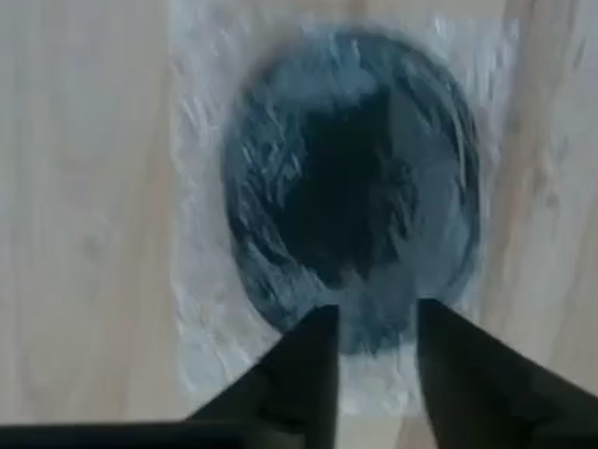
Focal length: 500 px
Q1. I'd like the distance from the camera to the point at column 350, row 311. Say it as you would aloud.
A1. six inches

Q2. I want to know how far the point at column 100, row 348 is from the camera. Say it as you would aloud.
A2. six inches

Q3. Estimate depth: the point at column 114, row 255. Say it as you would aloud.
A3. six inches

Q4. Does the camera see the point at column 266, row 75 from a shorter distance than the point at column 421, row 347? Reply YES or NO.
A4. NO

